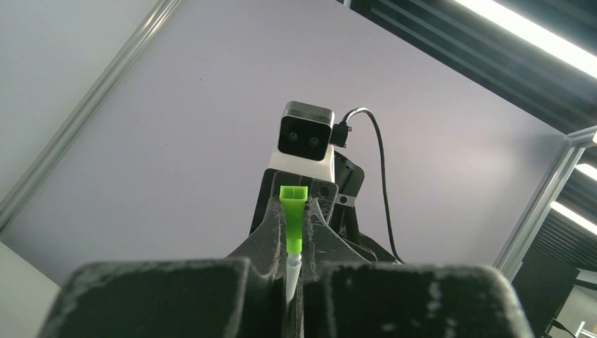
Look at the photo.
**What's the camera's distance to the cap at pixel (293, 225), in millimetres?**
108 millimetres

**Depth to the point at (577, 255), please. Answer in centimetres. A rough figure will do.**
218 centimetres

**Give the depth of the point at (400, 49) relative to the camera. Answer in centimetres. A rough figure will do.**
76 centimetres

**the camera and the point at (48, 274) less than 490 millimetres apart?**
No

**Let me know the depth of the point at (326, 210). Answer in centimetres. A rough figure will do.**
23 centimetres

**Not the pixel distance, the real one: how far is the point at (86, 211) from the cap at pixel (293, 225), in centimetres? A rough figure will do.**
81 centimetres

